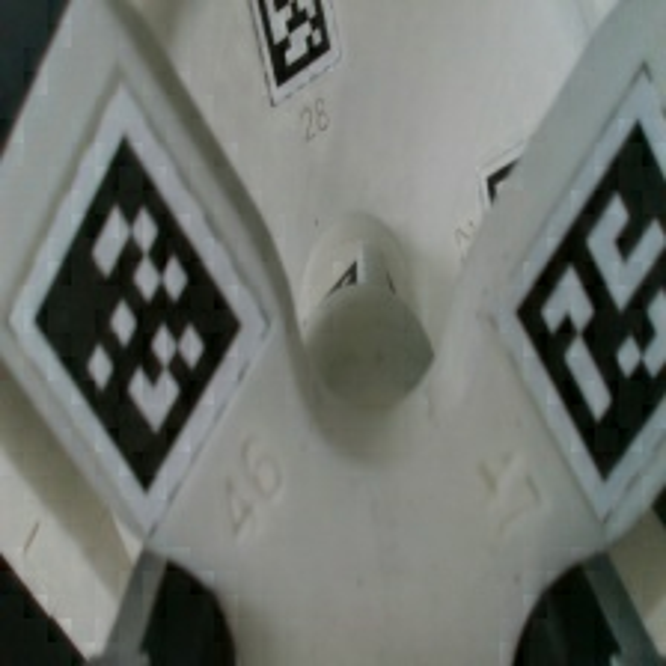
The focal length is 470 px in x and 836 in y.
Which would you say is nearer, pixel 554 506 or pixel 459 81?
pixel 554 506

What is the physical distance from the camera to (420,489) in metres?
0.061

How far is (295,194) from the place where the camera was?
15.7cm

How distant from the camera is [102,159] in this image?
0.049 m

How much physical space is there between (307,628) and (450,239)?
4.60 inches

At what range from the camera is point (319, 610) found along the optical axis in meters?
0.064

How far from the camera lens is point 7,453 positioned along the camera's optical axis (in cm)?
16.4

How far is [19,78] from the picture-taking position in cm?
16.6

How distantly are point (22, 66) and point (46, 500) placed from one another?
86 mm

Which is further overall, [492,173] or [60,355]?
[492,173]

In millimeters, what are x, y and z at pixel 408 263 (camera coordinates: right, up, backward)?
(25, 12, -162)

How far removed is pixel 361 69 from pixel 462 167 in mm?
41

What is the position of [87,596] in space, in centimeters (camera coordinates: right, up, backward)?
(-9.0, -5.4, -17.0)

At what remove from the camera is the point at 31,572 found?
168mm

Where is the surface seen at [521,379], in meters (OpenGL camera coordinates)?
(0.022, -0.003, -0.057)

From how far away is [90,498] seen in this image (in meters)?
0.179

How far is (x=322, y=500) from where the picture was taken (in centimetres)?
6.1

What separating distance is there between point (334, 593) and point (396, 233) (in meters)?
0.114

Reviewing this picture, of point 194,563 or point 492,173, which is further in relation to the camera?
point 492,173
